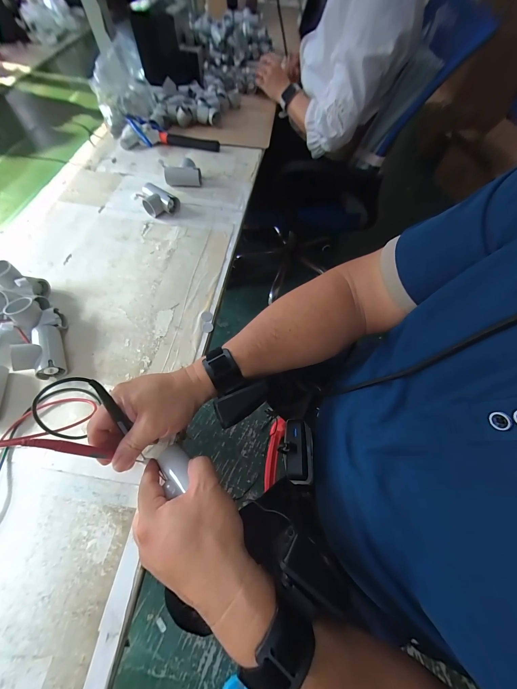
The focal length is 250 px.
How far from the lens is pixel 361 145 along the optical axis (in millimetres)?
727

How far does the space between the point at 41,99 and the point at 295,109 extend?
859 millimetres

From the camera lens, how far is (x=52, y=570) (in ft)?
0.878

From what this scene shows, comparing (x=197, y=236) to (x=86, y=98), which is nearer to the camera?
(x=197, y=236)

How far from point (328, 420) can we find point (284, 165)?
28.57 inches

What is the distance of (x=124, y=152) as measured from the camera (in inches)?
24.76

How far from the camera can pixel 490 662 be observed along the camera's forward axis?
0.502ft

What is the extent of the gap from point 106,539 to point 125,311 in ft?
1.013

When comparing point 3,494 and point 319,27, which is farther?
point 319,27

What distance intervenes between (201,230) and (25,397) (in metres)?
0.399

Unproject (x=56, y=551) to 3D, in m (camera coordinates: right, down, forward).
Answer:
(-0.220, 0.225, 0.276)

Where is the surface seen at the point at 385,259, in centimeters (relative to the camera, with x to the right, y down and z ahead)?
(14.1, -9.5, 28.4)

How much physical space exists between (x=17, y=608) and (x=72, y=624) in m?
0.059

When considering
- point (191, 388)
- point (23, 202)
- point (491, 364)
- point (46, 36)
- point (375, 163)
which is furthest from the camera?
point (46, 36)

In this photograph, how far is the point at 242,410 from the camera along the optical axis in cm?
29.7

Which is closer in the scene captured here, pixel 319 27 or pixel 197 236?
pixel 197 236

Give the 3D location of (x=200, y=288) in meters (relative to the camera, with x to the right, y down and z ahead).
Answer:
(-0.101, -0.097, 0.440)

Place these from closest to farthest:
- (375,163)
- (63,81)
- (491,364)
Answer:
(491,364), (375,163), (63,81)

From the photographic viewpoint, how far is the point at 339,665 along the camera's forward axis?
0.608ft

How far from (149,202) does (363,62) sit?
562 millimetres

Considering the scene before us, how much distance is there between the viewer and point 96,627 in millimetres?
250

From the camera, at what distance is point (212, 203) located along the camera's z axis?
54.6cm

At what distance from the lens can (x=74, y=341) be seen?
0.392 metres
